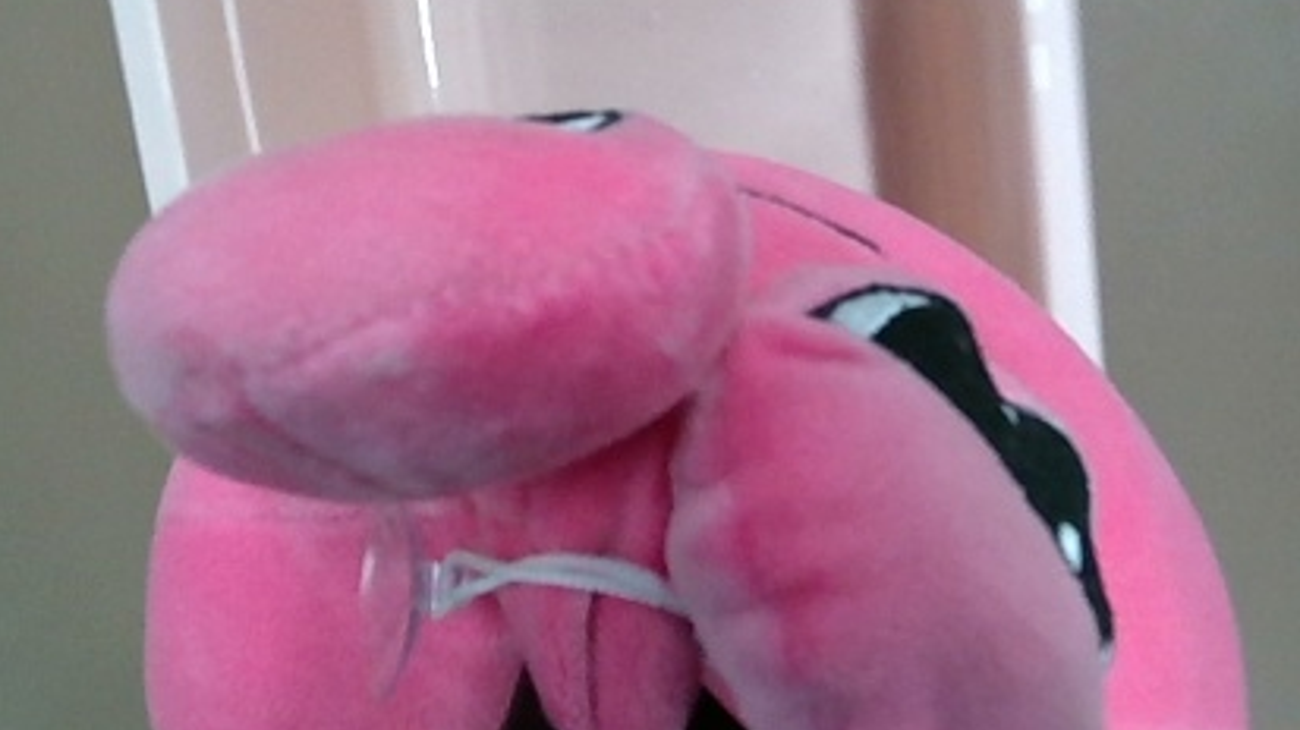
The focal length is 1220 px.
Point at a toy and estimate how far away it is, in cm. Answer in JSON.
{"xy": [618, 398], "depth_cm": 11.1}
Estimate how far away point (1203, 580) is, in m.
0.162
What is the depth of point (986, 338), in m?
0.164
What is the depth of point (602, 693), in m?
0.121
